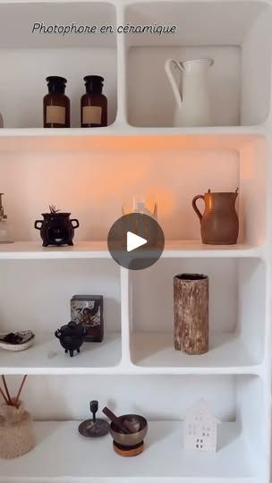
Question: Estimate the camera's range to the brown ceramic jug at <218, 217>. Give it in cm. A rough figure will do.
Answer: Roughly 214 cm from the viewpoint.

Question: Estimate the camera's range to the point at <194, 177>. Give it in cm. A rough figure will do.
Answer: Roughly 236 cm from the viewpoint.

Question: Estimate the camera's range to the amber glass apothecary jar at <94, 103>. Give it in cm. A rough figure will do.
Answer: Roughly 215 cm from the viewpoint.

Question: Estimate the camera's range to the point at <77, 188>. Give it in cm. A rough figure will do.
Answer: Roughly 236 cm from the viewpoint.

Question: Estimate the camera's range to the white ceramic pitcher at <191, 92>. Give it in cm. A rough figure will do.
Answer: Roughly 210 cm from the viewpoint.

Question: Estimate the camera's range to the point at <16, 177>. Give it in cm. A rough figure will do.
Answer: Roughly 237 cm from the viewpoint.

